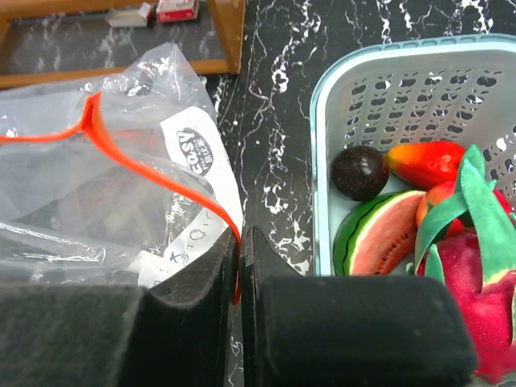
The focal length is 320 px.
Along the gripper's pointing direction, the watermelon slice at (379,234) lies ahead of the fingertips by 9 cm.
Measured against the teal basket at (322,105) and the red-orange fruit at (426,161), the gripper tips sit closer to the teal basket.
Distance from the claw tips to the dark purple fruit at (359,172) is estimated at 24 cm.
